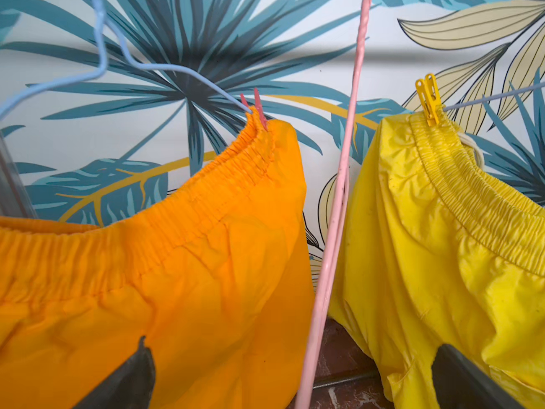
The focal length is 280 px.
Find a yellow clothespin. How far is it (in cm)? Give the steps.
Location: (424, 85)
Endpoints: (424, 78), (437, 122)
Span in the image = sqrt((437 - 424)**2 + (122 - 78)**2) = 46 px
Physical span ~ 5.1 cm
Depth = focal length * physical span / span in the image = 280 * 5.1 / 46 = 31.0 cm
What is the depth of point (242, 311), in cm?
23.4
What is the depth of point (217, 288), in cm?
22.4
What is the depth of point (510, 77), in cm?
51.4
